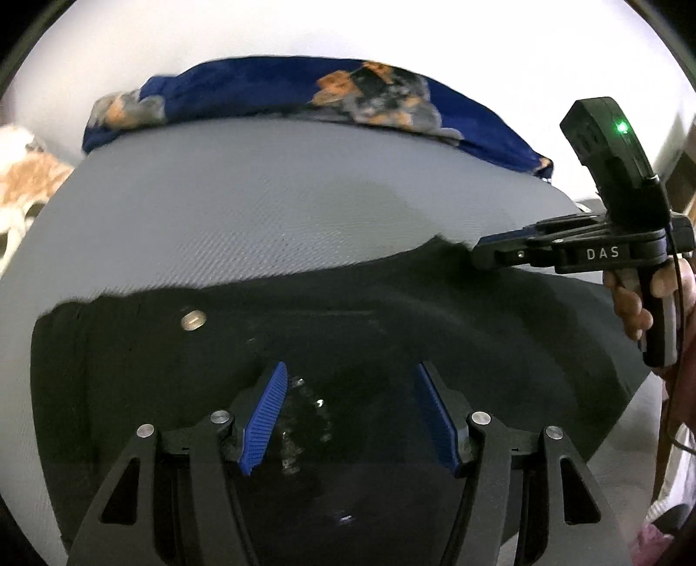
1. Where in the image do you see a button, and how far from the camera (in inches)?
[192, 321], 5 inches
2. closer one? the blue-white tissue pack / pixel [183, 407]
There isn't a blue-white tissue pack in this view.
